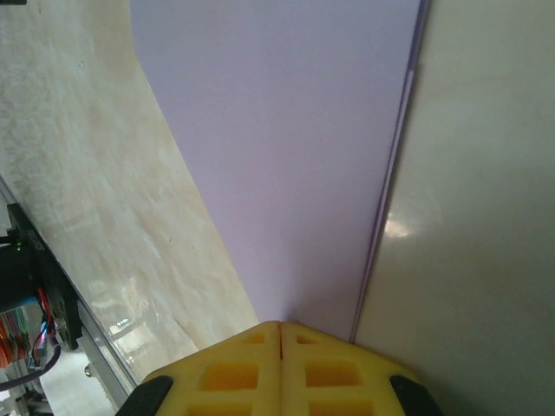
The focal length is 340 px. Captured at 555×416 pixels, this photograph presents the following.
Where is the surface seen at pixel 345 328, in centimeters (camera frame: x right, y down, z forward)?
(1.6, 2.7, 7.9)

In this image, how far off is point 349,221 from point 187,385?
0.044 meters

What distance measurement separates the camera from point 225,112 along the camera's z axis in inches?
3.58

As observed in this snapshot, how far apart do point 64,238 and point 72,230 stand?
3.3 cm

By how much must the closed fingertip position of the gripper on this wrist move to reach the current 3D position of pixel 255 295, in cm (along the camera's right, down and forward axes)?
(-0.7, -1.1, 0.8)

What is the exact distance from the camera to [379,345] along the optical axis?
0.073 metres

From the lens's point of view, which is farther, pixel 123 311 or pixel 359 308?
pixel 123 311

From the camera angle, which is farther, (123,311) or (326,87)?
(123,311)

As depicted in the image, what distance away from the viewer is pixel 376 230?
6.7cm

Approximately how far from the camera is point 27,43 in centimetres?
20.8

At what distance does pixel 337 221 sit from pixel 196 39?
63mm

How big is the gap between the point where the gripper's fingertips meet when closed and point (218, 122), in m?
0.062

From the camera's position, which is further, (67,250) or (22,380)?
(22,380)

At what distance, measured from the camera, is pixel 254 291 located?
10.1cm

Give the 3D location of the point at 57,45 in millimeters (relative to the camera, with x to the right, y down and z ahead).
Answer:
(-112, -84, 171)

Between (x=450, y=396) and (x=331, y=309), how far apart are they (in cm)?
2.9

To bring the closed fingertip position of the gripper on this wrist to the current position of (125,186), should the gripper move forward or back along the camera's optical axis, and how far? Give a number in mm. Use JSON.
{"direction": "forward", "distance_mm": 58}

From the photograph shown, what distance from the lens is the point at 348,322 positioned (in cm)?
7.8

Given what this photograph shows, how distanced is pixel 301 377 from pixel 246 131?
0.189 feet

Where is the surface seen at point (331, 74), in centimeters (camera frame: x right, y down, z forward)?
(1.0, -2.6, 6.6)

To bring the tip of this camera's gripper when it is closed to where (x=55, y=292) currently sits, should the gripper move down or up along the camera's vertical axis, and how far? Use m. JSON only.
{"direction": "down", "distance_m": 0.036}

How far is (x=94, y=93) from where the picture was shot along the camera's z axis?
0.152m

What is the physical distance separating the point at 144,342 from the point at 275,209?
0.463 ft

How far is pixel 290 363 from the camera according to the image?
69mm

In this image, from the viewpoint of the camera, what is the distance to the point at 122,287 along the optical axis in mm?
187

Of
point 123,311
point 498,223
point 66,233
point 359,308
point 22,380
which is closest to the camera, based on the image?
point 498,223

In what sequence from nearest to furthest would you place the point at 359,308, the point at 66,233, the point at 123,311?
the point at 359,308 < the point at 123,311 < the point at 66,233
